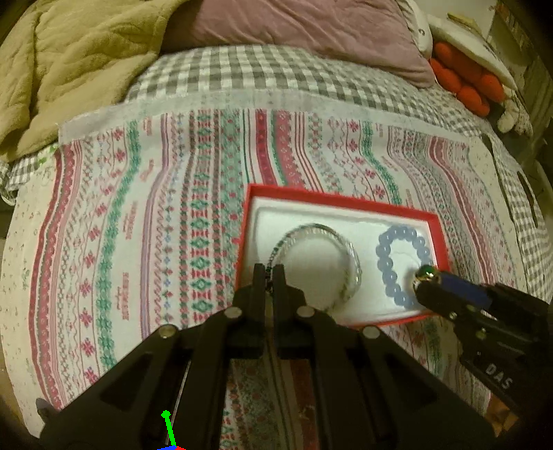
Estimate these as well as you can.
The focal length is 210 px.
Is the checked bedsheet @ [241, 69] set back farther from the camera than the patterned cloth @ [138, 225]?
yes
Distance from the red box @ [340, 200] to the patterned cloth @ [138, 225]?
approx. 0.174 m
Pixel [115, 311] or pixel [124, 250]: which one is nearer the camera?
pixel [115, 311]
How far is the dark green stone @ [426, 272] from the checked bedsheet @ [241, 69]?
approx. 0.328 m
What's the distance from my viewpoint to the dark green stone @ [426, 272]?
approx. 0.121 m
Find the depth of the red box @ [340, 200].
approx. 0.153 m
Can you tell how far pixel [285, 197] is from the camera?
approx. 0.152 m
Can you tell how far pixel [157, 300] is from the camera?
approx. 0.142 m
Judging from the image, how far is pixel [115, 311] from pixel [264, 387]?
approx. 0.133 m
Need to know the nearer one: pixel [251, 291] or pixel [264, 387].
pixel [251, 291]
